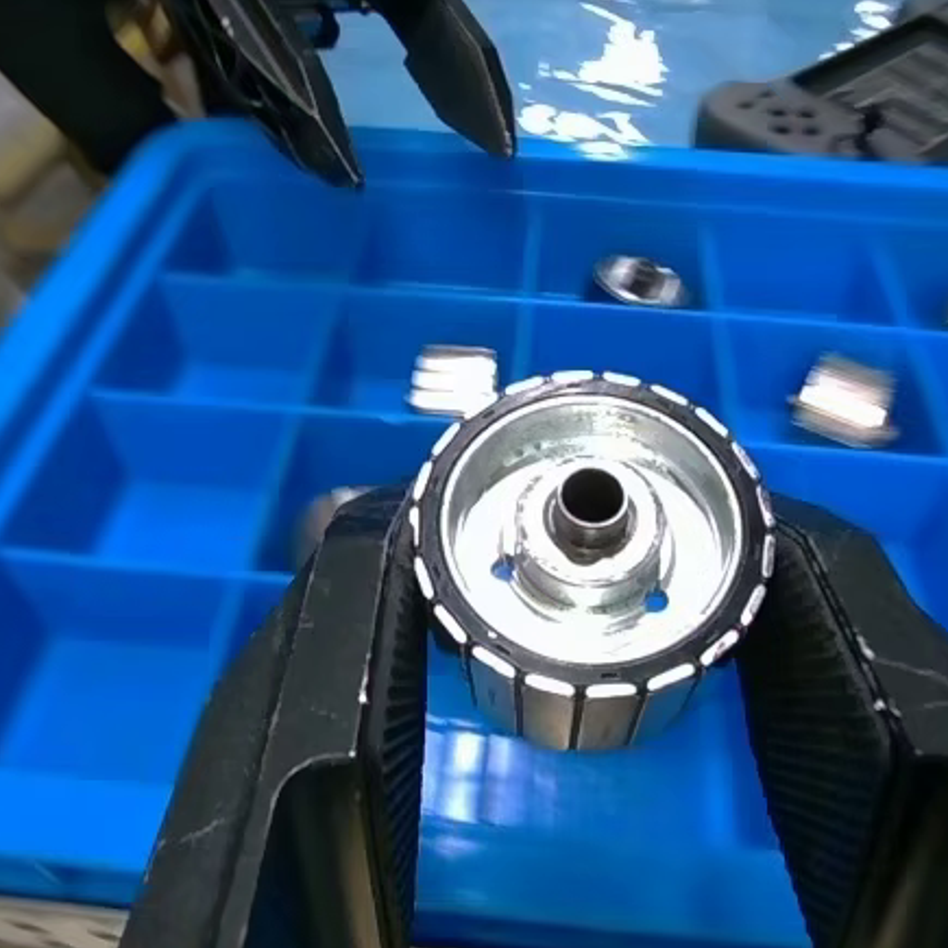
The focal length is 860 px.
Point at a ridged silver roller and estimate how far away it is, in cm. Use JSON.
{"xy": [548, 476], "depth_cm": 8.5}
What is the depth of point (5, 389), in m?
0.181
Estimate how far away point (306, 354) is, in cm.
23.5
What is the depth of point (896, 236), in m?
0.243
